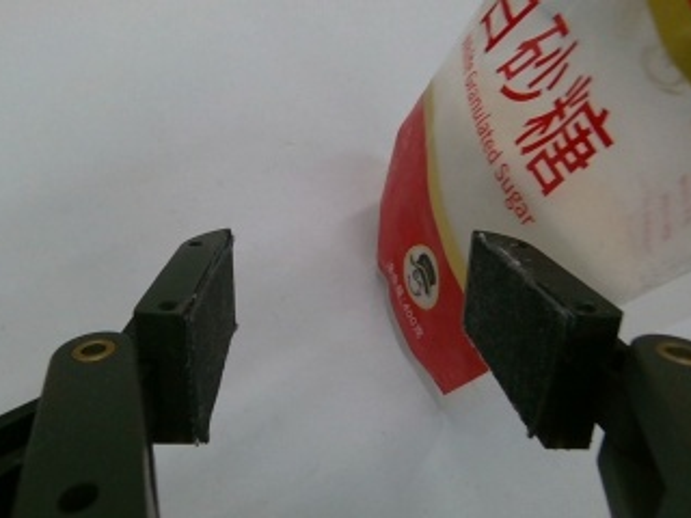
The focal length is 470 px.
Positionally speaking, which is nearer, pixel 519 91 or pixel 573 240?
pixel 573 240

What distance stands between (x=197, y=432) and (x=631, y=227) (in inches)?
3.82

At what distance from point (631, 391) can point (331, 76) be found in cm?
23.9

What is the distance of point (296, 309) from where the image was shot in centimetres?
19.0

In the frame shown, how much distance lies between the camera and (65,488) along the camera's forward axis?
1.82 inches

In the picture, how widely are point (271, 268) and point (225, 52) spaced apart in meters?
0.136

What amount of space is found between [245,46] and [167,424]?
0.239 meters

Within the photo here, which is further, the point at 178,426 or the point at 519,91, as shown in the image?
the point at 519,91

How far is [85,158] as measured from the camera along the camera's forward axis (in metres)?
0.196

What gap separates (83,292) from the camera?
16.8cm

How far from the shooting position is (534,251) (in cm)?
9.6

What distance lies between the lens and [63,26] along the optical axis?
23.0 centimetres

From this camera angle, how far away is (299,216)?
21.3 cm

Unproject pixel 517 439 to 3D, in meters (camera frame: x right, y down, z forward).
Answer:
(0.068, 0.072, 0.192)

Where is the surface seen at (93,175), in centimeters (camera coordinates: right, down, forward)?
(-10.9, -3.6, 19.3)

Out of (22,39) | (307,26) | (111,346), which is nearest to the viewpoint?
(111,346)

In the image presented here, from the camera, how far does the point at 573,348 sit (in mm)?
74

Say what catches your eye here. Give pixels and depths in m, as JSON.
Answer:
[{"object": "white sheet", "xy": [65, 152], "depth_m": 0.195}, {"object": "sugar pouch", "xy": [584, 152], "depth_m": 0.111}]
